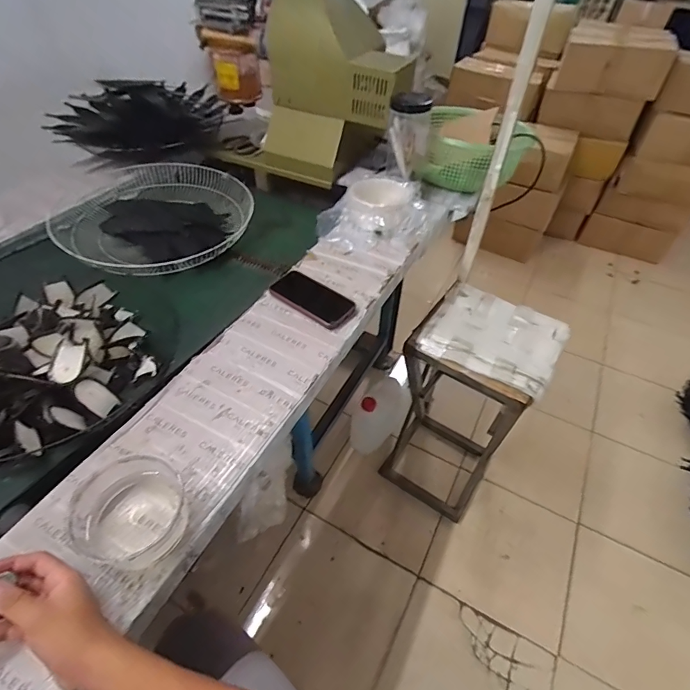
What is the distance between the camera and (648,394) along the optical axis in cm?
161.6

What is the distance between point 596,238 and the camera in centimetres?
234.5

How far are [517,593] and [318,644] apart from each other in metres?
0.572

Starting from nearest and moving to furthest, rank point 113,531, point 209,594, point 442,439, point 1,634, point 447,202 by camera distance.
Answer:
point 1,634
point 113,531
point 447,202
point 209,594
point 442,439

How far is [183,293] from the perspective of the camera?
92.4 cm

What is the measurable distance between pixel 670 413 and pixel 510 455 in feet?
2.065

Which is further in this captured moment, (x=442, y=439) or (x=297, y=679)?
(x=442, y=439)

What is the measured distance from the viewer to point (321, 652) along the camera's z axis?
1088 mm

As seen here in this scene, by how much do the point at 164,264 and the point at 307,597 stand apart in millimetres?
977

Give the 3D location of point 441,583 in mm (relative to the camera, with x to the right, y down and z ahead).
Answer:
(276, 684, 1193)

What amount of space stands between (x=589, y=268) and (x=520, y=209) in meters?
0.566

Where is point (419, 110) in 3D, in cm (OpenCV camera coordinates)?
(16.4, -51.4, 91.5)

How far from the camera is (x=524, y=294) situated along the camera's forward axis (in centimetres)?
204.9

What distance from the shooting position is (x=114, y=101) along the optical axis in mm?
1192

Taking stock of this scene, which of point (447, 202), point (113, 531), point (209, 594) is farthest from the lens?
point (209, 594)

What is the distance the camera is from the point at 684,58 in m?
1.759

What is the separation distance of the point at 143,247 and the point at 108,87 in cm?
54.3

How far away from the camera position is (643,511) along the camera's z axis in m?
1.320

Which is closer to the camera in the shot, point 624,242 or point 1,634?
point 1,634

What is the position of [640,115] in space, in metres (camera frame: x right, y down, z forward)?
(1.369, -1.066, 1.932)

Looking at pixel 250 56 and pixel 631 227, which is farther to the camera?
pixel 631 227

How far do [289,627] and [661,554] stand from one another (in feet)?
3.639

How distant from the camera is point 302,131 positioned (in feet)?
4.034
